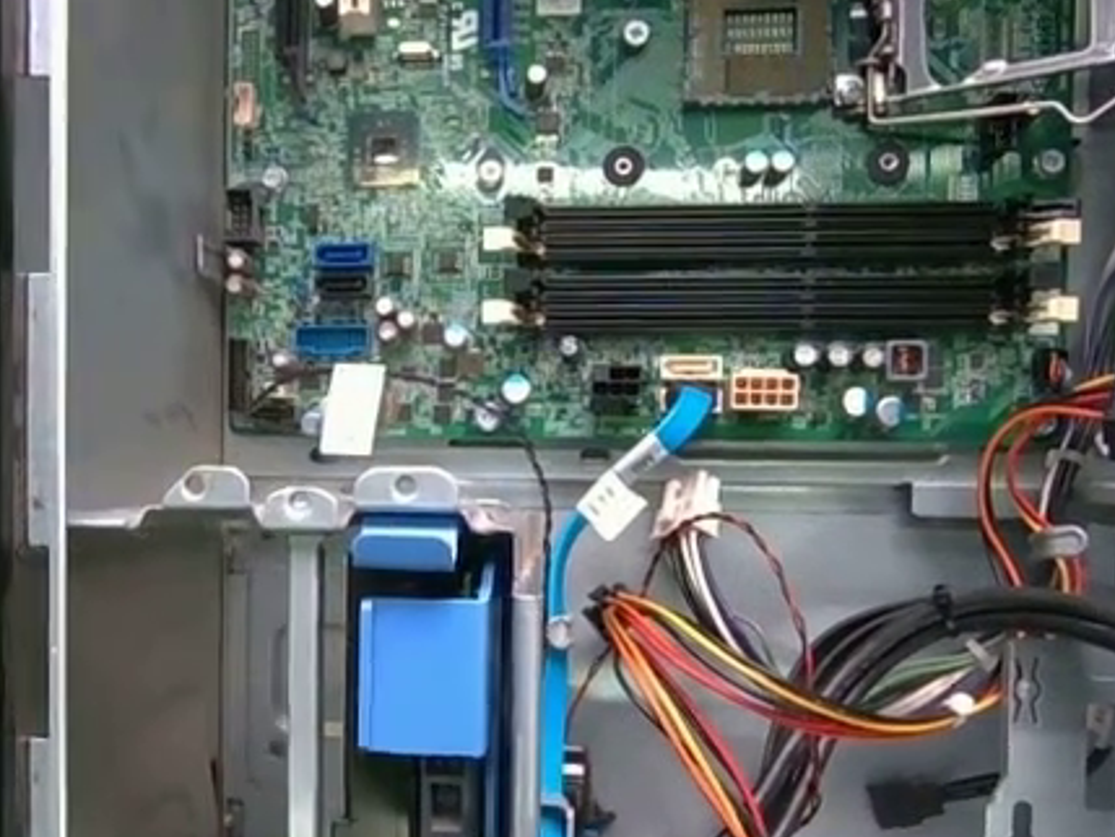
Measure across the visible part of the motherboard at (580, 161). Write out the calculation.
True span: about 24.3 cm
Opposite edges: (230, 161), (1072, 161)
Apparent span = 1072 - 230 = 842 px
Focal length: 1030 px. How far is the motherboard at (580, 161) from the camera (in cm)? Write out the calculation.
Depth = focal length * true span / apparent span = 1030 * 24.3 / 842 = 29.7 cm
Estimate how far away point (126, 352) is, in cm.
25.1
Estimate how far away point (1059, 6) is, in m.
0.284
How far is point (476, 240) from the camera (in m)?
0.306
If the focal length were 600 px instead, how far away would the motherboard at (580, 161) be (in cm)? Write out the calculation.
Depth = focal length * true span / apparent span = 600 * 24.3 / 842 = 17.3 cm
